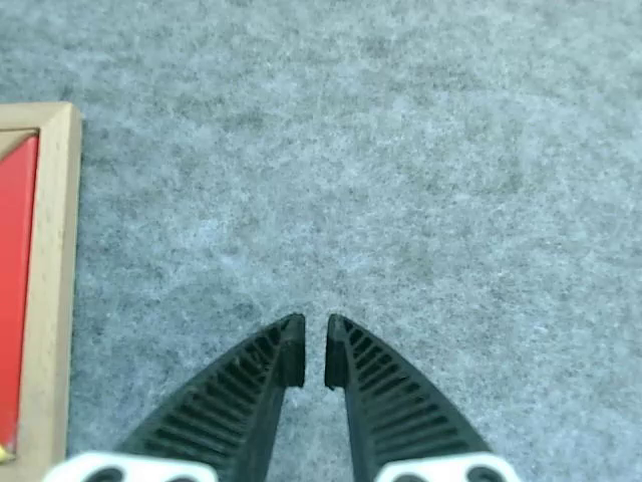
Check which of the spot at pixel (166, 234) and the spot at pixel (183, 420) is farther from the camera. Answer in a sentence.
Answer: Comparing the spot at pixel (166, 234) with the spot at pixel (183, 420), the object at greater depth is the spot at pixel (166, 234).
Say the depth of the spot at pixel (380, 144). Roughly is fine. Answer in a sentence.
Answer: The camera sees the spot at pixel (380, 144) at a depth of 6 inches.
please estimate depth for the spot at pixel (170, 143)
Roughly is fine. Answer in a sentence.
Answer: The camera sees the spot at pixel (170, 143) at a depth of 6 inches.
